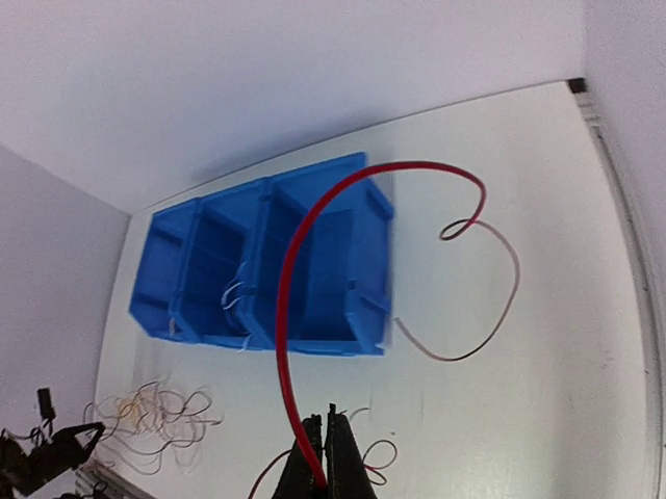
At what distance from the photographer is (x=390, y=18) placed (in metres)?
0.397

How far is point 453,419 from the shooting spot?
36.9 centimetres

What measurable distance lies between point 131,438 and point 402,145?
2.649 ft

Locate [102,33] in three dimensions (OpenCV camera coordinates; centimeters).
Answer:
(-34.6, -33.6, 40.9)

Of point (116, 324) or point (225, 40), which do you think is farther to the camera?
point (116, 324)

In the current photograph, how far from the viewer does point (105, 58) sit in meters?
0.456

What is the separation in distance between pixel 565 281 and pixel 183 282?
530 mm

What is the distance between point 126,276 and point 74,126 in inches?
16.67

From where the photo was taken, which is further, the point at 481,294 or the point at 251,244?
the point at 251,244

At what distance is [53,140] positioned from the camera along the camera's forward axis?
64.5 cm

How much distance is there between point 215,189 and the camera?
30.57 inches

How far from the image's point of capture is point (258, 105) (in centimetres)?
57.2

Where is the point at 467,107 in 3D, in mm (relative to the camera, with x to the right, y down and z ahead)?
(227, -229, 512)

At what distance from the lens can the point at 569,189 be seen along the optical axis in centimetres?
38.8

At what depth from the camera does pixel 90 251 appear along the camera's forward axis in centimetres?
83.3

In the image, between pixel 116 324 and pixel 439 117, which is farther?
pixel 116 324

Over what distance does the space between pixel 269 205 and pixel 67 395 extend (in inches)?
29.67

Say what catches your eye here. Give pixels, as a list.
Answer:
- cable (286, 281)
